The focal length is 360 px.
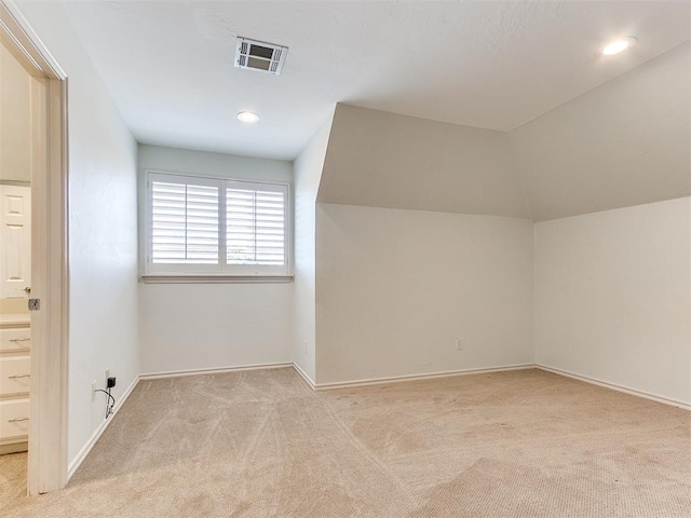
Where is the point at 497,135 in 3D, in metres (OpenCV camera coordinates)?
(1.49, -1.21, 3.49)

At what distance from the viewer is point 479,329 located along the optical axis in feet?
13.5

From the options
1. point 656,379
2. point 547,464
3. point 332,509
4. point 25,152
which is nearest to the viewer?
point 332,509

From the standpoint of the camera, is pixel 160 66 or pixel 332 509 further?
pixel 160 66

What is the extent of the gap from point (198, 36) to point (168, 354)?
3.09m

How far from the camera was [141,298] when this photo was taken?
12.3 feet

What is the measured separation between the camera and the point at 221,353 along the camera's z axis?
4.00 metres

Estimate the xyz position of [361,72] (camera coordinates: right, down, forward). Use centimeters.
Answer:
(11, -127, 242)

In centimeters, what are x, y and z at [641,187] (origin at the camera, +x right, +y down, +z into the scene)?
(262, -64, 315)

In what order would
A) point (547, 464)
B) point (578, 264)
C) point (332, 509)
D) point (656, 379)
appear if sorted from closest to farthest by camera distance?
point (332, 509)
point (547, 464)
point (656, 379)
point (578, 264)

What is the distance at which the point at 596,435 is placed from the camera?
243 cm

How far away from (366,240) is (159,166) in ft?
7.80

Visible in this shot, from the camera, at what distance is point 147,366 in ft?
12.3

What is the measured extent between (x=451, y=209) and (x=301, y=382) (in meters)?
2.49

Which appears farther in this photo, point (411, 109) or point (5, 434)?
point (411, 109)

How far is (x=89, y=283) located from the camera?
2.18 meters

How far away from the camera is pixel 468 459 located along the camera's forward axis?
2121mm

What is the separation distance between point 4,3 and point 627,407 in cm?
455

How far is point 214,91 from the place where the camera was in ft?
8.80

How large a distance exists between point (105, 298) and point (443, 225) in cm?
325

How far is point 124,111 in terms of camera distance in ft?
9.90

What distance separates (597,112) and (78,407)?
412 centimetres
